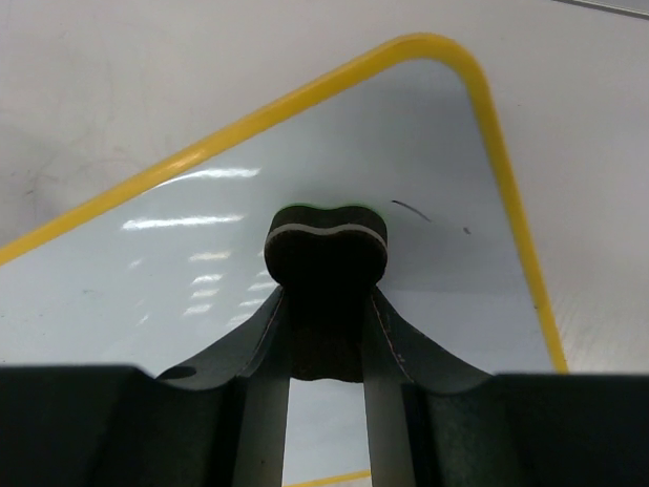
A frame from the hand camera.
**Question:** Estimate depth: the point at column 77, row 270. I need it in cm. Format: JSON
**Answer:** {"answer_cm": 29.9}

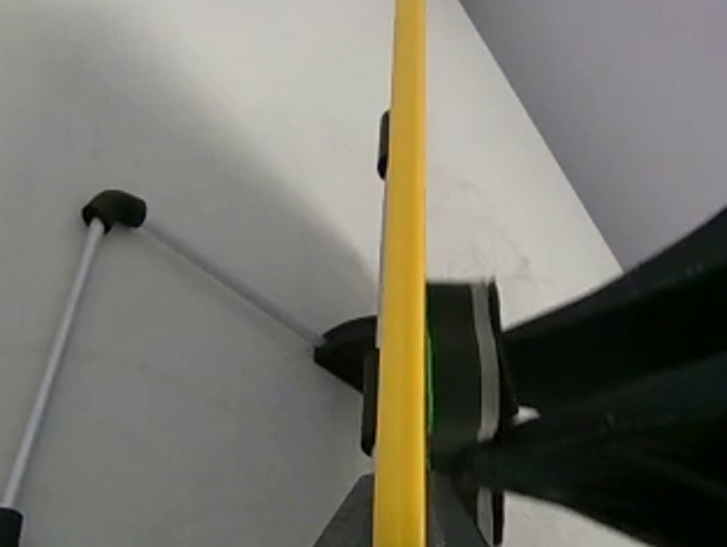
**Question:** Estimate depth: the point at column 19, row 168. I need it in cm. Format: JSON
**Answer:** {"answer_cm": 31.9}

